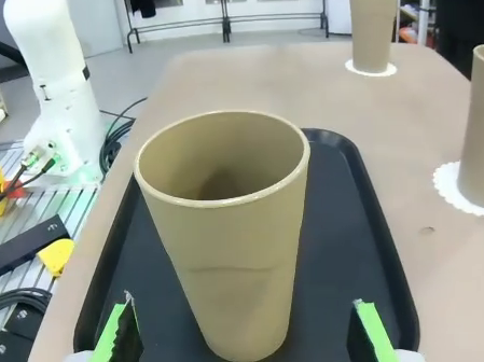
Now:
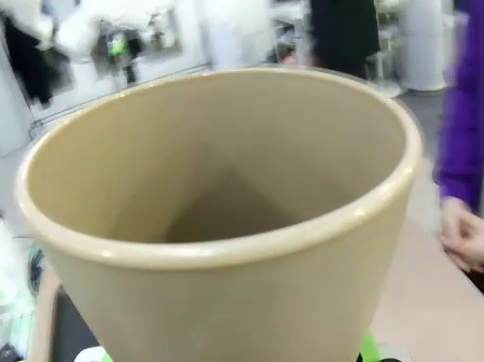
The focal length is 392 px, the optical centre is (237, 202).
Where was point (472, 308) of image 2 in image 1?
out of view
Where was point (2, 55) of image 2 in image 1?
out of view
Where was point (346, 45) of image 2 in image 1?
[475, 27]
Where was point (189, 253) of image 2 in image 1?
moved
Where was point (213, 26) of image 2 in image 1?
out of view
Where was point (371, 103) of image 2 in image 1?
moved
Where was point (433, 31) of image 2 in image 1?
out of view
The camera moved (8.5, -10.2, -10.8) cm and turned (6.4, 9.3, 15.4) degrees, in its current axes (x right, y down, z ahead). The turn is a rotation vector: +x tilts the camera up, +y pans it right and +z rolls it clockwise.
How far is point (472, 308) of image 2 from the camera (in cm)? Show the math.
Same point in image 1: out of view, so can't triangulate
Estimated depth ≈ 39.9 cm
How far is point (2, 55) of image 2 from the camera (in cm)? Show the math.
Same point in image 1: out of view, so can't triangulate
Estimated depth ≈ 318.7 cm
